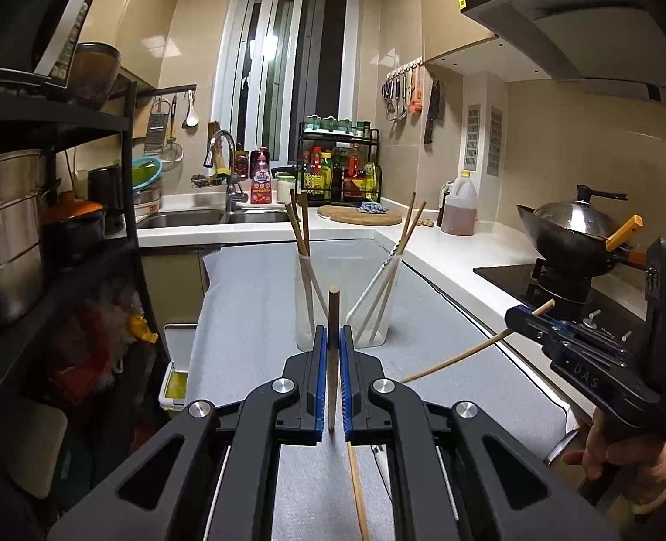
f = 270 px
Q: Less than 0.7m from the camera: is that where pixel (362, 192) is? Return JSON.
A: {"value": false}
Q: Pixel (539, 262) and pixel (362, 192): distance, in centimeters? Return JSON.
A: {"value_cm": 92.3}
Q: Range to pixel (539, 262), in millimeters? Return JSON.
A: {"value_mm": 518}
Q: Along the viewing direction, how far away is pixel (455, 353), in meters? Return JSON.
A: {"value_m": 0.393}
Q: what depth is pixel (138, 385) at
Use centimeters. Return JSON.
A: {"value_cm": 59.2}
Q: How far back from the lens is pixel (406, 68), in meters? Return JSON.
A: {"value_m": 0.917}
